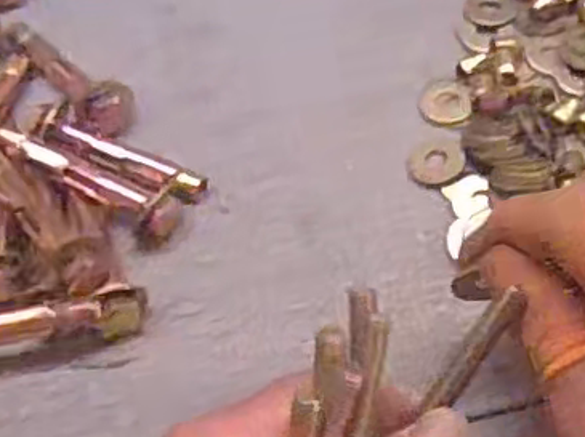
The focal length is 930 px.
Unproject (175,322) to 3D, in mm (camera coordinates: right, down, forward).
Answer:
(-36, 32, 302)

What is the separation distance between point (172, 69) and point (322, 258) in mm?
102

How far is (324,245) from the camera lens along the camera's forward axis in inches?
12.43

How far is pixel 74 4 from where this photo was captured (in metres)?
0.385

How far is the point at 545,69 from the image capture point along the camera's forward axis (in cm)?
33.7

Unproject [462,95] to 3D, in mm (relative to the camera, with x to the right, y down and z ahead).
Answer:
(62, -45, 334)

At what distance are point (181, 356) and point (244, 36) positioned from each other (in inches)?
5.43

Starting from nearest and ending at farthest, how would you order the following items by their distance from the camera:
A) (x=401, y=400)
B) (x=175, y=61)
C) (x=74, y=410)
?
(x=401, y=400) < (x=74, y=410) < (x=175, y=61)

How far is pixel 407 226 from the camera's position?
0.314m

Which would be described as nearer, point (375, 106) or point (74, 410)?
point (74, 410)

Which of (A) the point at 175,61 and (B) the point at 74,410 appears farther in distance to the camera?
(A) the point at 175,61

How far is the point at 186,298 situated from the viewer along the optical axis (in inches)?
12.11

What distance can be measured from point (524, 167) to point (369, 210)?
2.19 inches

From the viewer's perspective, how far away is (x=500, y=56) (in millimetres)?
335

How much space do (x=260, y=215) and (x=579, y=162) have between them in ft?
0.367

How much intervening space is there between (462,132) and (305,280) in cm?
7.8

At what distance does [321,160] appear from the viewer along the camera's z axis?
1.099 feet

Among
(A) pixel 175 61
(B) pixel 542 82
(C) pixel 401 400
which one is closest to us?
(C) pixel 401 400

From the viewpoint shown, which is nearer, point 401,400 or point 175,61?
point 401,400

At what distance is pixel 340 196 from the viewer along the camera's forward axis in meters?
0.326

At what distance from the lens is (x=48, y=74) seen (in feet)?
1.171

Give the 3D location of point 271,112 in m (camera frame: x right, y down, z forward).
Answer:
(-0.007, -0.040, 0.348)
